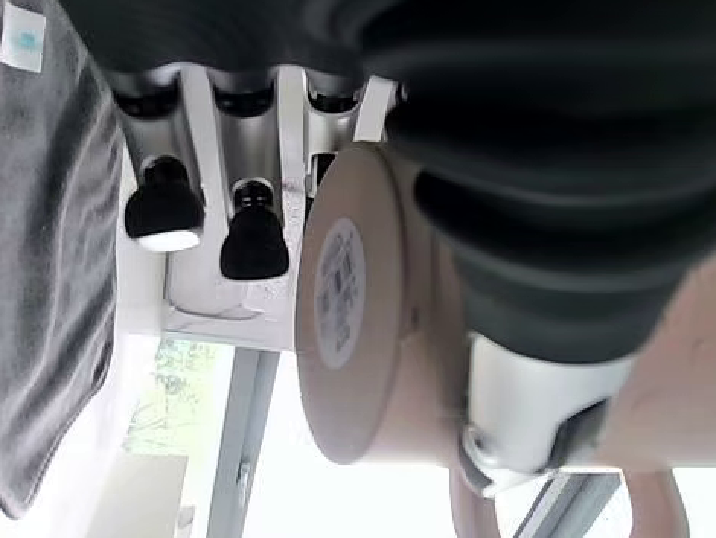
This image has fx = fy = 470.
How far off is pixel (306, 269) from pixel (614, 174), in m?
0.086 metres
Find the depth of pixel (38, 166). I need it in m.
0.223 metres
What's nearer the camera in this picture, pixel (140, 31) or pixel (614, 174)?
pixel (614, 174)
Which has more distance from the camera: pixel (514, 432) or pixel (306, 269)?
pixel (306, 269)
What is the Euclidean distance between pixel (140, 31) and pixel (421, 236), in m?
0.058 metres
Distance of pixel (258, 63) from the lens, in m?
0.083 metres
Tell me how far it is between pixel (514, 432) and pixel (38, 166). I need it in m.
0.243 metres
